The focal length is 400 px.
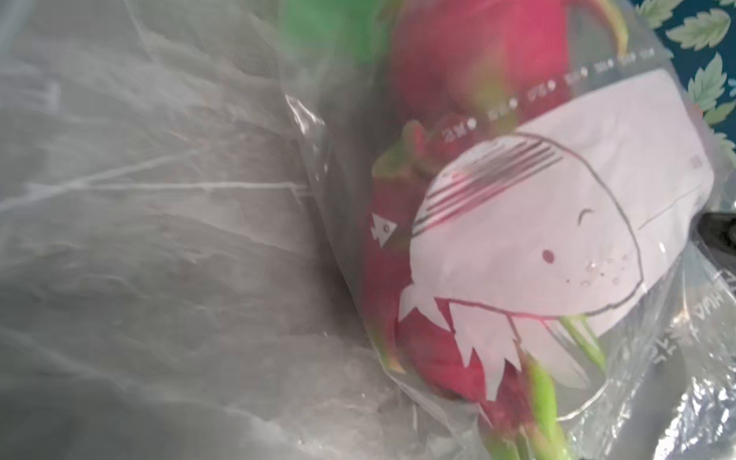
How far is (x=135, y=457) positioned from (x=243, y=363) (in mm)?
42

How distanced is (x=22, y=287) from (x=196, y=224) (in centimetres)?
5.3

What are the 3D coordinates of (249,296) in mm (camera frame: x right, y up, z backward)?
(-47, -26, -160)

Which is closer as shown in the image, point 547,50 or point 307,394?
point 547,50

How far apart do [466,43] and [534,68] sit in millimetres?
26

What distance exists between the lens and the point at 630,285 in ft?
0.46

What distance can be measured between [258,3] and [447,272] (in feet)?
0.53

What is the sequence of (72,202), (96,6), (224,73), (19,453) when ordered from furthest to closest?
(224,73) → (96,6) → (72,202) → (19,453)

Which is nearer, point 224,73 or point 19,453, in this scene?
point 19,453

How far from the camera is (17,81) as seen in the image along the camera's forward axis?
13.2cm

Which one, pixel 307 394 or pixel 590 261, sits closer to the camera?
pixel 590 261

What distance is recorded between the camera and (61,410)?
0.11 m

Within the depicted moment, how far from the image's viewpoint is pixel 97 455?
11.6cm

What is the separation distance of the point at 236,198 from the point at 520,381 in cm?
13.1

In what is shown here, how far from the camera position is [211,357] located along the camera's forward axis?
144 mm

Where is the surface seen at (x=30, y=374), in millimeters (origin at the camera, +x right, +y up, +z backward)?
(-93, -38, -113)

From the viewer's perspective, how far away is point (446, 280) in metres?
0.14

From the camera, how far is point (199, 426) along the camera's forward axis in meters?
0.14

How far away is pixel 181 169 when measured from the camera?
0.16m

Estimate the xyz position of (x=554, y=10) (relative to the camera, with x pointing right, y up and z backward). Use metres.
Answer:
(0.068, 0.074, -0.145)

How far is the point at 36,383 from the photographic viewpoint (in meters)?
0.11

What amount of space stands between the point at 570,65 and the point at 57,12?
0.585 feet

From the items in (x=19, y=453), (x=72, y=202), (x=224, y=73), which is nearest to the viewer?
(x=19, y=453)
